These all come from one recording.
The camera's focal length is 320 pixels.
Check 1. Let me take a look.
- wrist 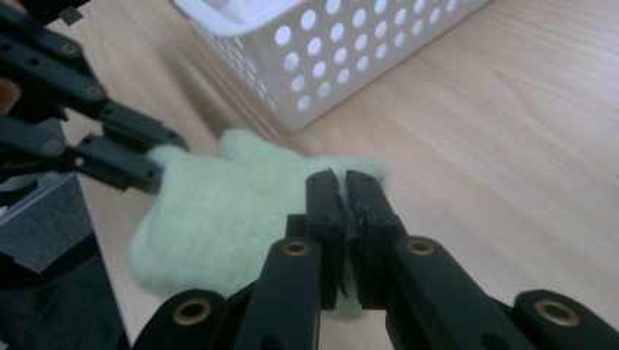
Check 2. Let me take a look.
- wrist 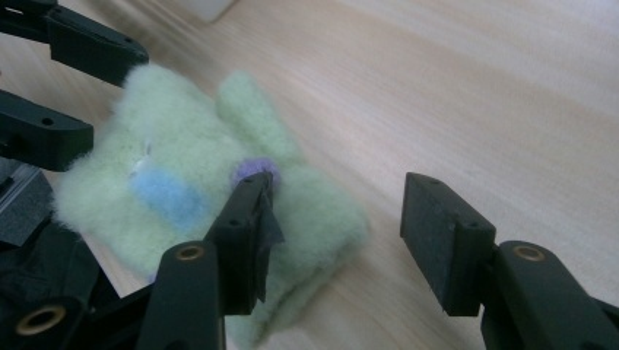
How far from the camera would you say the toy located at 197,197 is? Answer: ~9.8 centimeters
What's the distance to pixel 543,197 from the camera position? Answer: ~11.7 centimeters
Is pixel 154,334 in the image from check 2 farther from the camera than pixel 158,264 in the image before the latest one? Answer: No
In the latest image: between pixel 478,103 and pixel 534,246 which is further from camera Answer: Pixel 478,103
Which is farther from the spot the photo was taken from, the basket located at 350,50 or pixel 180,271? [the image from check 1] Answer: The basket located at 350,50
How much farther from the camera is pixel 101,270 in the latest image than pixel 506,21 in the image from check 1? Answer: 4.2 centimeters
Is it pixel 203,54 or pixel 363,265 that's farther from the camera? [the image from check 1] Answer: Pixel 203,54
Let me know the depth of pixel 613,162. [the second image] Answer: ~11.5 centimeters
